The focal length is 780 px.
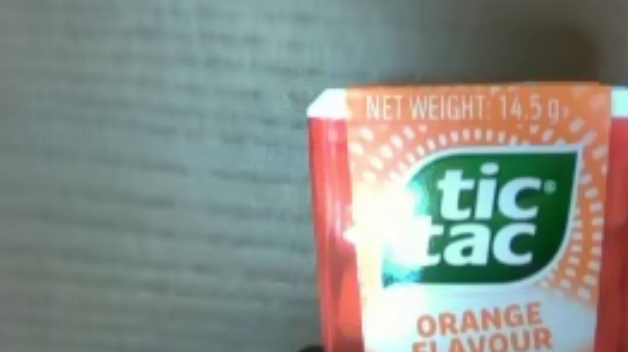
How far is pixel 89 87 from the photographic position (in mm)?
115

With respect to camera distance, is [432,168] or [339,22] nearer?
[432,168]

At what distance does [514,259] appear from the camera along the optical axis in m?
0.075

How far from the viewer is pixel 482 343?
0.076 metres

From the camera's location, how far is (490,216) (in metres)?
0.075

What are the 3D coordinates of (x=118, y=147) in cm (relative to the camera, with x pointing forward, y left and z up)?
(11.6, 2.6, 0.4)

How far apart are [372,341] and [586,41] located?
0.168 feet

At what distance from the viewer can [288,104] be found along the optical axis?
11.0 centimetres

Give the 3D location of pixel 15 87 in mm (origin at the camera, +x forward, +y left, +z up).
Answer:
(118, 41, 13)

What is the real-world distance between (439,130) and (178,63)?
49 millimetres

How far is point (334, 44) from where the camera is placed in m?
0.108

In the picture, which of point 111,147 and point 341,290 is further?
point 111,147

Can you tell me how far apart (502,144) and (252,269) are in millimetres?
50

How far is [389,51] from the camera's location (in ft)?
0.348

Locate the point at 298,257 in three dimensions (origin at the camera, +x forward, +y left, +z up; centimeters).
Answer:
(11.2, 0.2, -1.1)

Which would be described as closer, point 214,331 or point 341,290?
point 341,290

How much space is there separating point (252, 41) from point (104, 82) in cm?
2.2

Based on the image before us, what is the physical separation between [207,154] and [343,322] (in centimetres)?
4.2

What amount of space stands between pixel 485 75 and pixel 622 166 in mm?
35

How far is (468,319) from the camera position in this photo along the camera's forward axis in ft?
0.250

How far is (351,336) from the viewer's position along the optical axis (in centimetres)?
8.0
